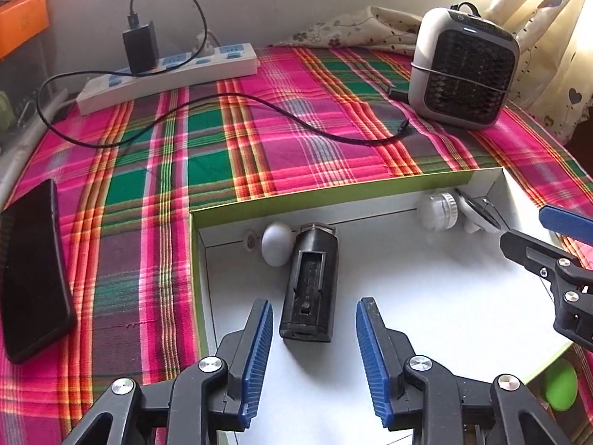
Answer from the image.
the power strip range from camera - 31 centimetres.
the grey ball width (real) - 2 centimetres.
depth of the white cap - 19 centimetres.
